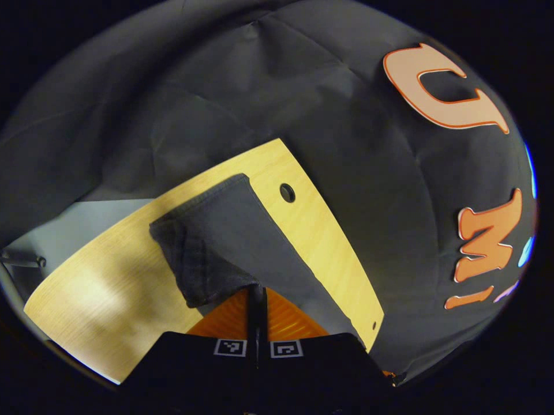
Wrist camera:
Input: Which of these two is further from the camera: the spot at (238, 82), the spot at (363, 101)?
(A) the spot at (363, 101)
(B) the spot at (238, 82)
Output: B
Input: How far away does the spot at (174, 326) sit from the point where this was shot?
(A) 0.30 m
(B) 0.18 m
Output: B
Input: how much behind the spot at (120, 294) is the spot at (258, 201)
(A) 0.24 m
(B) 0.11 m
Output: A
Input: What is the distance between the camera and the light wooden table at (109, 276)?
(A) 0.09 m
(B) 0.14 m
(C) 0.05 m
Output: B
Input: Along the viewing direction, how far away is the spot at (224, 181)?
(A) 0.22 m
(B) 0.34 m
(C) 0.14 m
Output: B
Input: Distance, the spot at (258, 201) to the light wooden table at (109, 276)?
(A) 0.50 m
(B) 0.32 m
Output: B
